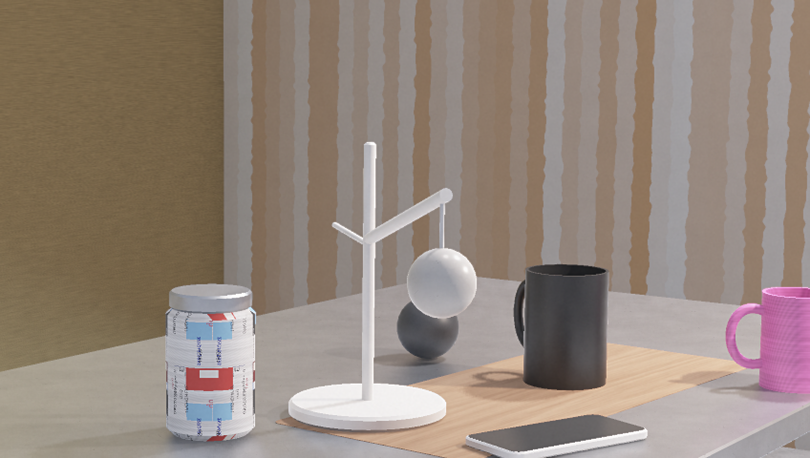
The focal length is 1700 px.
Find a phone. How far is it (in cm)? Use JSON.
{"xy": [556, 437], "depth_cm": 143.9}
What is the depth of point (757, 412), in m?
1.578
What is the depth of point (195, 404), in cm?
143.9
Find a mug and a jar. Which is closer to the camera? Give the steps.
Mug: at (778, 339), depth ≈ 166.5 cm
Jar: at (210, 362), depth ≈ 143.4 cm
Compare the depths: 143.4 < 166.5
Closer to the camera: jar
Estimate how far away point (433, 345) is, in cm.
178.4
